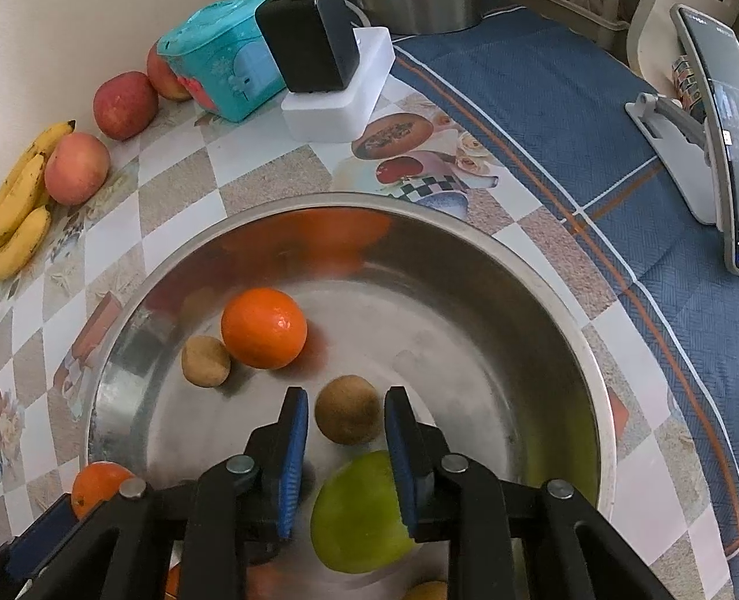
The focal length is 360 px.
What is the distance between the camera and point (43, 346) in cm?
19.8

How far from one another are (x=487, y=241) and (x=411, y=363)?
6.0 cm

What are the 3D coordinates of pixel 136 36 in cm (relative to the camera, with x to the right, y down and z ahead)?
(-25.4, -30.3, 24.9)

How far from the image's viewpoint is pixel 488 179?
0.18 m

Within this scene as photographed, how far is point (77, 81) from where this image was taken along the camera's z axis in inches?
9.67

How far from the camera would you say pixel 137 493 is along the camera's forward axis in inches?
2.33

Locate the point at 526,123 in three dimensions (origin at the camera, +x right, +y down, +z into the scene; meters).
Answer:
(0.103, -0.113, 0.192)

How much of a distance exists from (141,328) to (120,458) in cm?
7.2

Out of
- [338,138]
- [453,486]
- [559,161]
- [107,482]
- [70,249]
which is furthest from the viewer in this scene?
[70,249]

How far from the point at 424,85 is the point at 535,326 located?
0.19m

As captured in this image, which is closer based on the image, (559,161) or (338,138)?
(559,161)

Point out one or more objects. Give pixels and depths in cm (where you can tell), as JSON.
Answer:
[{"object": "stand", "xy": [676, 165]}, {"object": "small brown fruit", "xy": [348, 410], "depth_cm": 12.0}, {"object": "green mango", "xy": [361, 517], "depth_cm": 9.8}, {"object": "bowl", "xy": [546, 325], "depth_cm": 11.7}]

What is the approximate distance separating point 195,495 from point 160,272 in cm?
12.4

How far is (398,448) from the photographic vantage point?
3.49 inches

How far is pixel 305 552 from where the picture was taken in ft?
0.41

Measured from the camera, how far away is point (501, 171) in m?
0.18

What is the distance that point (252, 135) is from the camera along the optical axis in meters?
0.23

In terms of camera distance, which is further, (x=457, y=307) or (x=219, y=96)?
(x=219, y=96)
